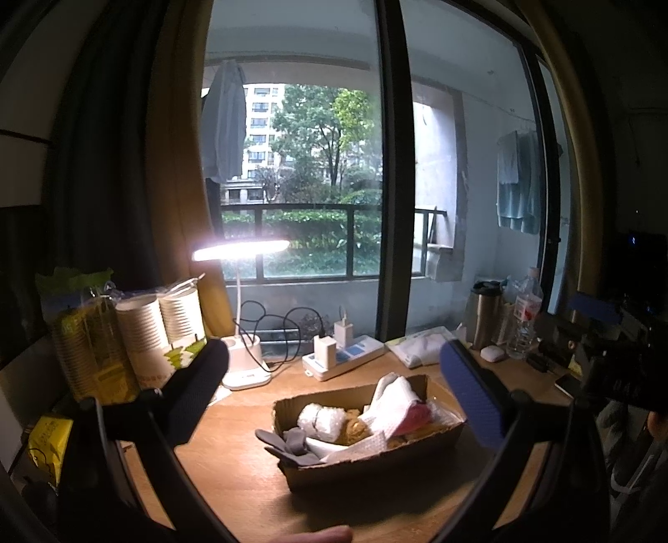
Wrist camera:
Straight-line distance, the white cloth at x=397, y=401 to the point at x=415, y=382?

About 9 cm.

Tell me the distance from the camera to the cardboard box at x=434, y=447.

About 27 cm.

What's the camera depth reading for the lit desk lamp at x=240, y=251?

About 35 cm.

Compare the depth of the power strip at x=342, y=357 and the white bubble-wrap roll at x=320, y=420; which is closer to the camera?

The white bubble-wrap roll.

